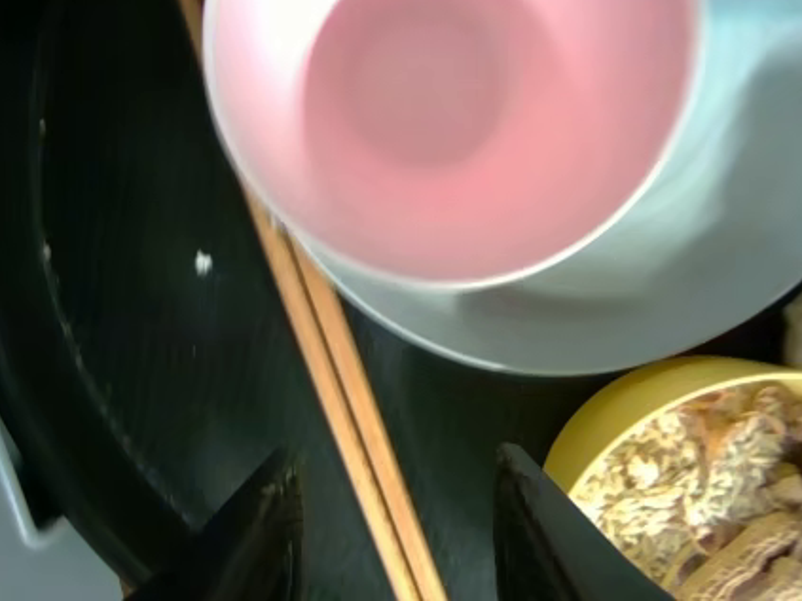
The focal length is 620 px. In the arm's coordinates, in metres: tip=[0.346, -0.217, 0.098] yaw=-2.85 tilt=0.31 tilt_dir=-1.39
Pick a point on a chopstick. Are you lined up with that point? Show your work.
Chopstick: at (311, 300)
Where the gripper would land: (389, 339)
Gap right in the picture ≈ -0.023 m
Gap up in the picture ≈ 0.007 m
Picture right, in the arm's axes = (cos(yaw), sin(yaw)) = (cos(-2.85), sin(-2.85)) = (-0.958, -0.287)
Picture up, in the arm's axes = (-sin(yaw), cos(yaw)) = (0.287, -0.958)
Move = gap right × picture right + gap up × picture up = -0.023 × (-0.958, -0.287) + 0.007 × (0.287, -0.958) = (0.024, 0.000) m
Target = tip + move = (0.346, -0.217) + (0.024, 0.000) = (0.370, -0.217) m
Length of the move = √(0.024² + 0.000²) = 0.024 m
Lined up (within 0.02 m)? 0.024 ≥ 0.02, so no
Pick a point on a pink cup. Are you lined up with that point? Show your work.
Pink cup: at (450, 57)
Where the gripper would land: (389, 339)
Gap right in the picture ≈ 0.017 m
Gap up in the picture ≈ 0.078 m
Picture right, in the arm's axes = (cos(yaw), sin(yaw)) = (cos(-2.85), sin(-2.85)) = (-0.958, -0.287)
Picture up, in the arm's axes = (-sin(yaw), cos(yaw)) = (0.287, -0.958)
Move = gap right × picture right + gap up × picture up = 0.017 × (-0.958, -0.287) + 0.078 × (0.287, -0.958) = (0.006, -0.080) m
Target = tip + move = (0.346, -0.217) + (0.006, -0.080) = (0.352, -0.297) m
Length of the move = √(0.006² + (-0.080)²) = 0.080 m
Lined up (within 0.02 m)? 0.080 ≥ 0.02, so no
